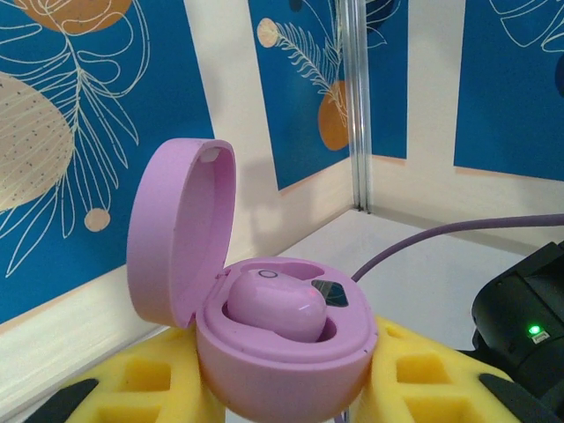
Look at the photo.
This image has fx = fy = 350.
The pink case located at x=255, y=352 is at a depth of 67 mm.
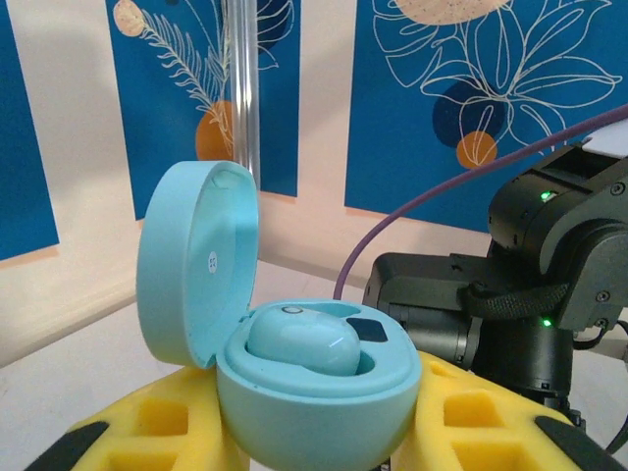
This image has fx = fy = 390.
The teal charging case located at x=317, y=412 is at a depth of 58 mm.
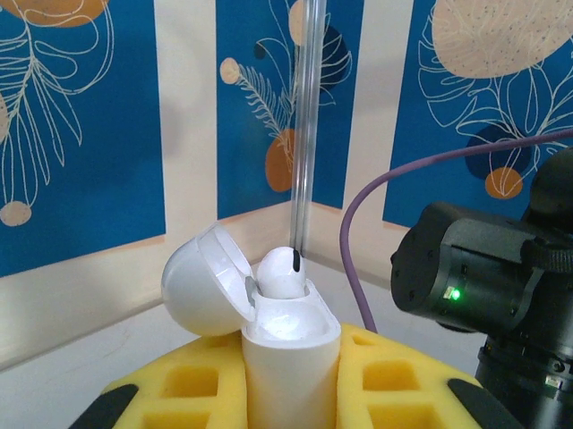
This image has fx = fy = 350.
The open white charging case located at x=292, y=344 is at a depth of 66 mm.
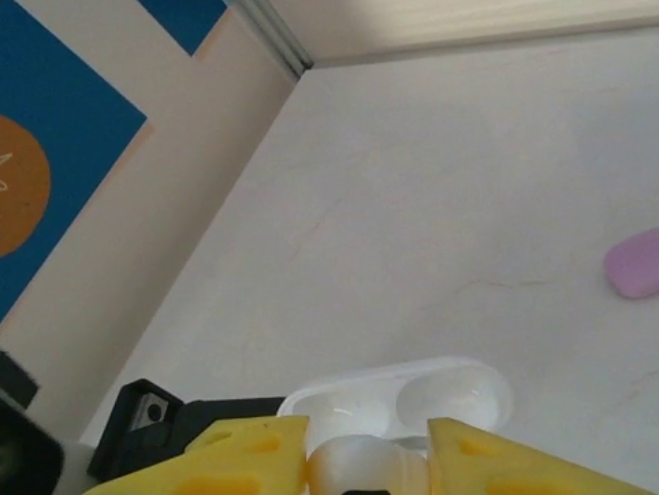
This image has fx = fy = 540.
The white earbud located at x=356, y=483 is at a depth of 79 mm.
